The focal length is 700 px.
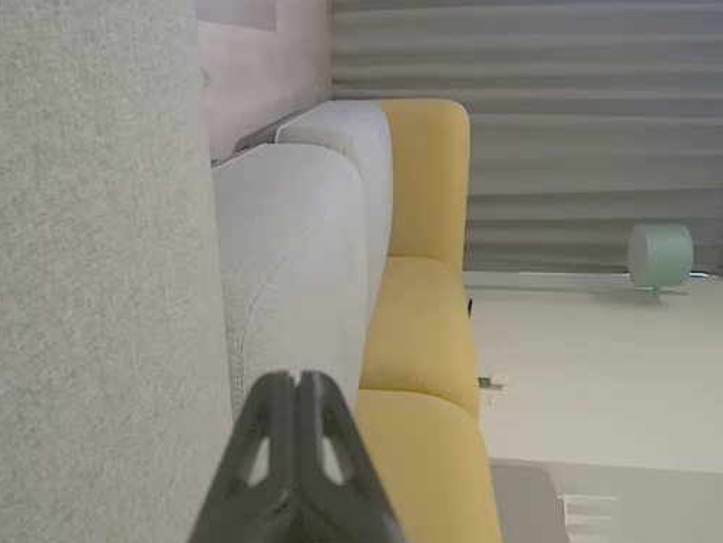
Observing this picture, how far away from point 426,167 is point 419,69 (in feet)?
3.061

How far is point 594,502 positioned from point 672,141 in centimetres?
219.7

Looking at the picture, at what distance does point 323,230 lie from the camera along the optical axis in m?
1.038

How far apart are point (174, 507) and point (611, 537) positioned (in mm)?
2070

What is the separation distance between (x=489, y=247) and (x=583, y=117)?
0.768m

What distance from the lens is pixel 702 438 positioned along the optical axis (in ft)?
7.159

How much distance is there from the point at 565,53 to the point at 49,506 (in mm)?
3659

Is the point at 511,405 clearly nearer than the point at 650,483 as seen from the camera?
No

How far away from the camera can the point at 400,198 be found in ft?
9.390

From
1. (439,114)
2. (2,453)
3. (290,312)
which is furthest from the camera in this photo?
(439,114)

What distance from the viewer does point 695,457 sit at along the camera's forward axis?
2081mm

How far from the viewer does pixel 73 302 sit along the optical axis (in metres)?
0.203

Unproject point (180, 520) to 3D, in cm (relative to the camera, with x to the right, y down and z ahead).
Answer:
(-7.9, 10.8, 29.0)

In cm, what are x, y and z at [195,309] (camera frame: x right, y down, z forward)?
(-7.9, 1.8, 32.7)

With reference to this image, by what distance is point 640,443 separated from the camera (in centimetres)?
215.3

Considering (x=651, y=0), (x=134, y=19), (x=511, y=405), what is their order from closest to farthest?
1. (x=134, y=19)
2. (x=511, y=405)
3. (x=651, y=0)

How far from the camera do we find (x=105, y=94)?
0.228 m

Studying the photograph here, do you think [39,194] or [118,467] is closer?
[39,194]

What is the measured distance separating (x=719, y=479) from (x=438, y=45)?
236.3 centimetres

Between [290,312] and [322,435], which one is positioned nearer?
[322,435]

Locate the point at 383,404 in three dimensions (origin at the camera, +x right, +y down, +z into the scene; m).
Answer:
(0.052, 0.323, 1.704)

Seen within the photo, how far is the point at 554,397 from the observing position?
2.427 meters

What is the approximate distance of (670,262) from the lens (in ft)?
10.571
